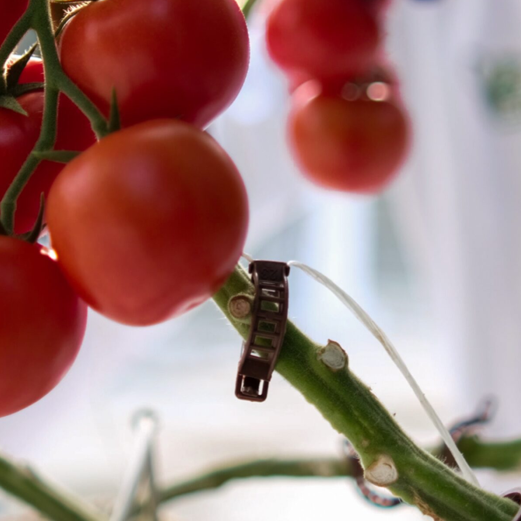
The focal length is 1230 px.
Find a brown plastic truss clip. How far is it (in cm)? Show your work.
Pixel: (264, 330)
Endpoints: (251, 401), (276, 261)
Span in the image = √((276 - 251)² + (401 - 261)²) = 142 px
Physical span ≈ 4.2 cm
Distance = focal length · physical span / span in the image = 1230 · 4.2 / 142 = 36.4 cm
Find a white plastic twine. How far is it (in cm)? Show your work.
Pixel: (395, 359)
Endpoints: (245, 254), (479, 485)
Span in the image = √((479 - 245)² + (485 - 254)²) = 329 px
Physical span ≈ 10.8 cm
Distance = focal length · physical span / span in the image = 1230 · 10.8 / 329 = 40.4 cm
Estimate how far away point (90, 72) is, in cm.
37.5
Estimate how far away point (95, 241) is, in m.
0.37
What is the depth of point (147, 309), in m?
0.37
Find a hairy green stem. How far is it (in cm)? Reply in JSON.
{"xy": [50, 62], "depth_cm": 36.5}
